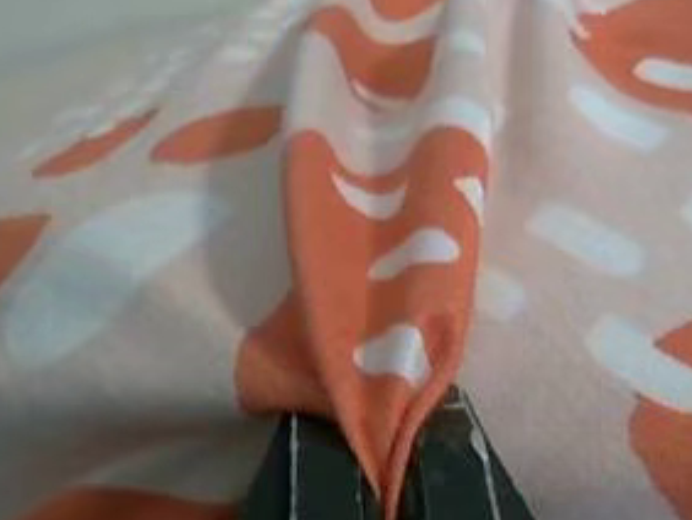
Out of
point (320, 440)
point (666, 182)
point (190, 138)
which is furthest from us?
point (190, 138)

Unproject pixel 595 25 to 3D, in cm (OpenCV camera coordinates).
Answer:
(4.4, -4.1, 18.3)

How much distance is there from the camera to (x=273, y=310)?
0.364ft

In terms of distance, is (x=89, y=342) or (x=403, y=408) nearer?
(x=403, y=408)

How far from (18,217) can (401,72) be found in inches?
2.71

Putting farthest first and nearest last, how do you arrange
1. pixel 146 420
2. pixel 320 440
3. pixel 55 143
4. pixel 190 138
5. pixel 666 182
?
pixel 55 143 > pixel 190 138 > pixel 666 182 > pixel 146 420 > pixel 320 440

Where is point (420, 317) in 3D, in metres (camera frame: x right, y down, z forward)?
(0.007, 0.006, 0.101)

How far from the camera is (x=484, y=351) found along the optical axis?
114mm

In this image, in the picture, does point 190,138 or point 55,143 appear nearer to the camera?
point 190,138

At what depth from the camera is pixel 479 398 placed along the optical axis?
10.8cm

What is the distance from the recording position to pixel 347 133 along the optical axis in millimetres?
145

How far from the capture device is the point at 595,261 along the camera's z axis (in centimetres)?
12.6

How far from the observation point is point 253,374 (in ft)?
0.338

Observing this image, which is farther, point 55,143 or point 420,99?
point 55,143

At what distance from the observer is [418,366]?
9.5 centimetres

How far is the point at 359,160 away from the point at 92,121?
0.082 meters

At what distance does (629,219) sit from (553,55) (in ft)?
0.143

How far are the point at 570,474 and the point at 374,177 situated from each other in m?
0.050

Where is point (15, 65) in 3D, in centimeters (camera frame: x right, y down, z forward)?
(-27.1, -15.8, 81.4)

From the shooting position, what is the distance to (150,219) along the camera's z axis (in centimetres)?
14.6

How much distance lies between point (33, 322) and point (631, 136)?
0.090 metres

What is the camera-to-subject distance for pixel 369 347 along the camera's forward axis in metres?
0.100
